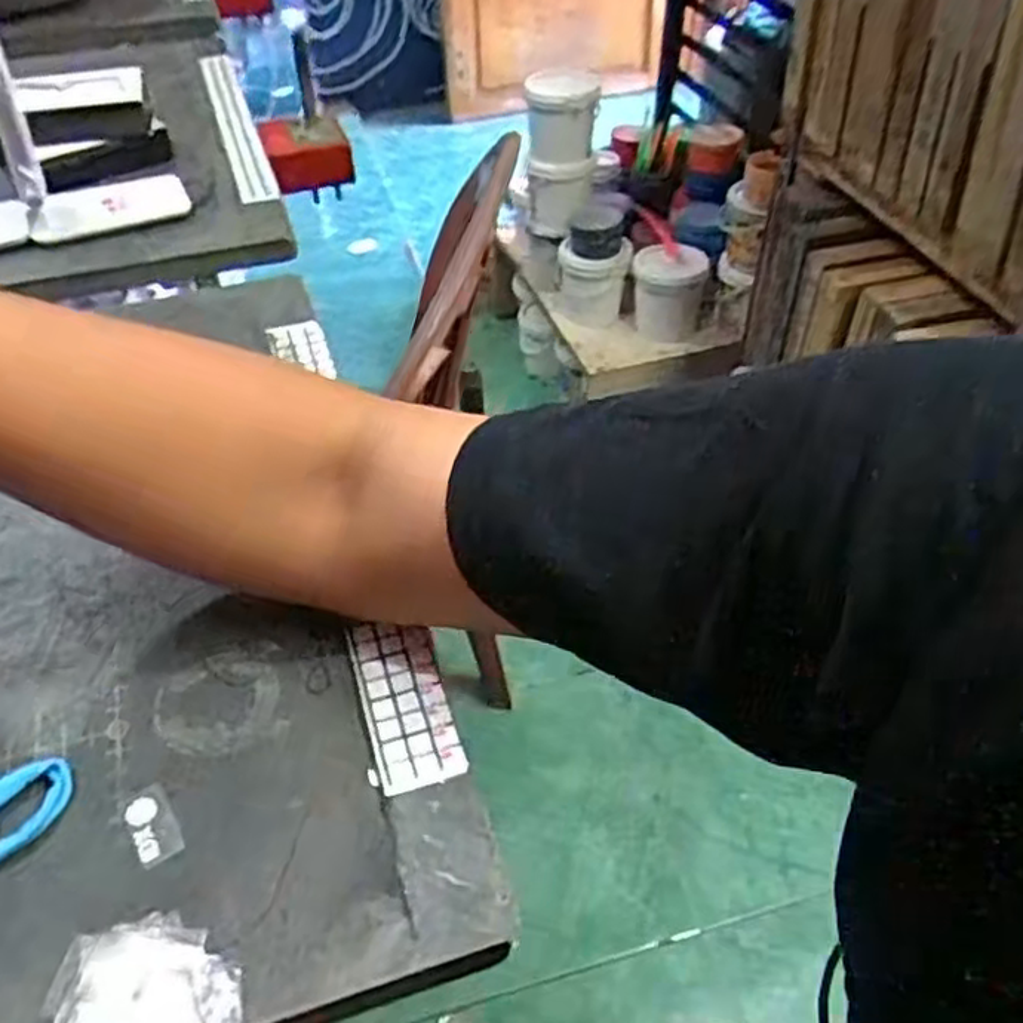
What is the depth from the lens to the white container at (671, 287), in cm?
162.4
